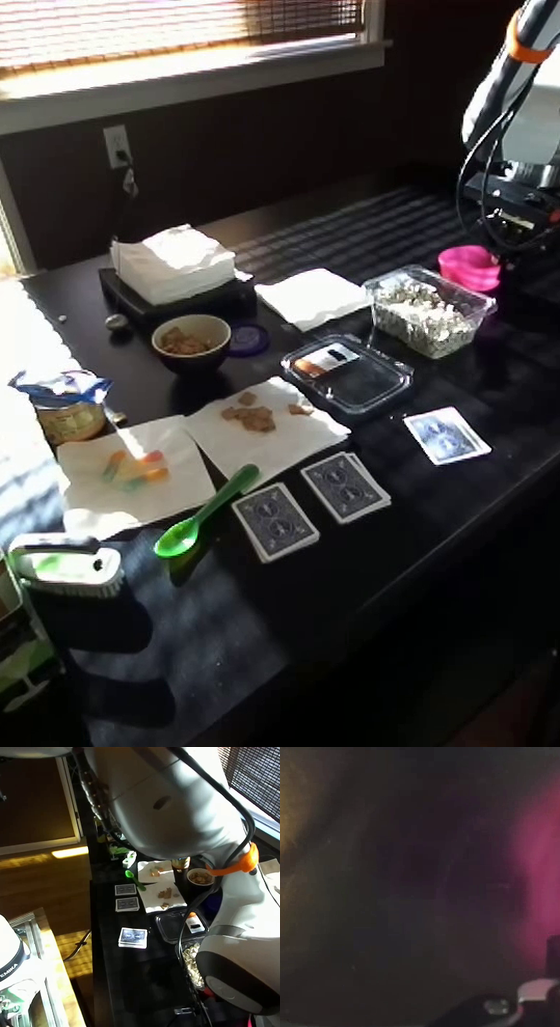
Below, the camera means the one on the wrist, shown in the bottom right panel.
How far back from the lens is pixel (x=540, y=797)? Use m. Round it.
That's 0.18 m.
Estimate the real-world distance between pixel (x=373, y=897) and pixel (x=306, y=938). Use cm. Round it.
Around 3 cm.
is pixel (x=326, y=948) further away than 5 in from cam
yes
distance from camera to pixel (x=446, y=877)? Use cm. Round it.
The depth is 19 cm.
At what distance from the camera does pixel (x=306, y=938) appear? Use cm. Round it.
About 19 cm.
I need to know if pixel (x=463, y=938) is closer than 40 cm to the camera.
yes
